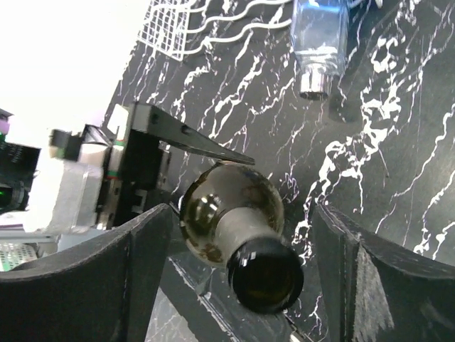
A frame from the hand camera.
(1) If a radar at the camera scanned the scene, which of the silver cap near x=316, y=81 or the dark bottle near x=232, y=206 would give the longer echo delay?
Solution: the silver cap
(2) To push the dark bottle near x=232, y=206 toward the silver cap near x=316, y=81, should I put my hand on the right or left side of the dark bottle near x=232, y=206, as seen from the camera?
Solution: left
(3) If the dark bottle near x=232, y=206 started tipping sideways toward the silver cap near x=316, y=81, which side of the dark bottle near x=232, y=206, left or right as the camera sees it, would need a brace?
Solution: right
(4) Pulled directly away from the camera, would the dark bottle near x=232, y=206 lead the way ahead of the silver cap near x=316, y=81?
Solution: no
